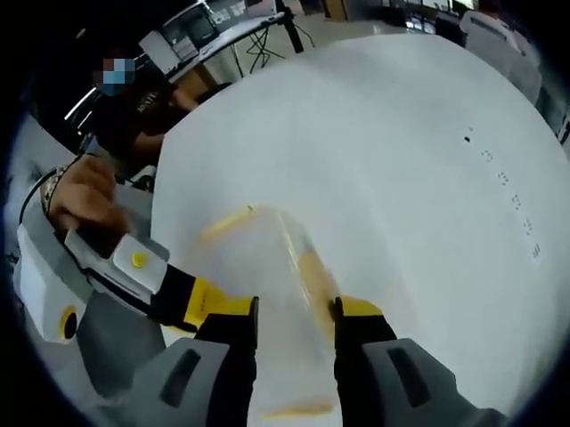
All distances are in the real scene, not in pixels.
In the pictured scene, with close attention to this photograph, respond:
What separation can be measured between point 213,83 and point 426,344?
2.336m

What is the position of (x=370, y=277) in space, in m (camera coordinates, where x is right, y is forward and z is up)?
(0.079, 0.172, -0.061)

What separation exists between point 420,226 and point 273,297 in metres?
0.180

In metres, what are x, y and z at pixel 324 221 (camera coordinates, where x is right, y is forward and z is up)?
(0.036, 0.209, -0.005)

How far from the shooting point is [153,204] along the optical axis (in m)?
0.344

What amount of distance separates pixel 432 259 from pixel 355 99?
10.71 inches

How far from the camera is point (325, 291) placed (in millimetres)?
182

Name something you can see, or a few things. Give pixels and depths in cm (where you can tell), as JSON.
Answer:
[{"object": "container", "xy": [258, 259], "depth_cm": 21.8}, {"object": "seated person", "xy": [142, 107]}]

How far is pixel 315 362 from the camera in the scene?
0.508ft

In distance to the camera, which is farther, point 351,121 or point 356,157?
point 351,121

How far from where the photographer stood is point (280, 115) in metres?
0.302

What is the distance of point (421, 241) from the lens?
0.165m

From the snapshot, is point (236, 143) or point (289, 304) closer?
point (289, 304)

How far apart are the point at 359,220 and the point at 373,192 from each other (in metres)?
0.038

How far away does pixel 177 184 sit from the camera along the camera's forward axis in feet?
1.086

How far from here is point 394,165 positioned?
0.204 meters

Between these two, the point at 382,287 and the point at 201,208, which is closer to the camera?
the point at 382,287

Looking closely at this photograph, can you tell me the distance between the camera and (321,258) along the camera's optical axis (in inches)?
7.69
